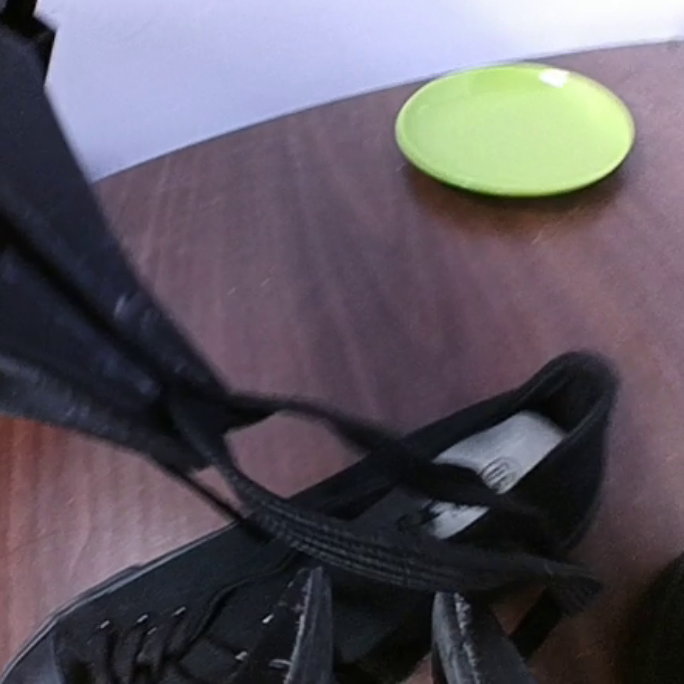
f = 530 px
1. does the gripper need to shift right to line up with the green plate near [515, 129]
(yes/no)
Yes.
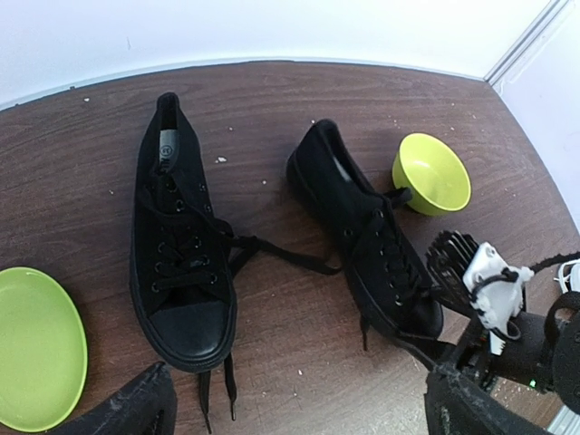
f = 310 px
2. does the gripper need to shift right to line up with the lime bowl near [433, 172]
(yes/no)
Yes.
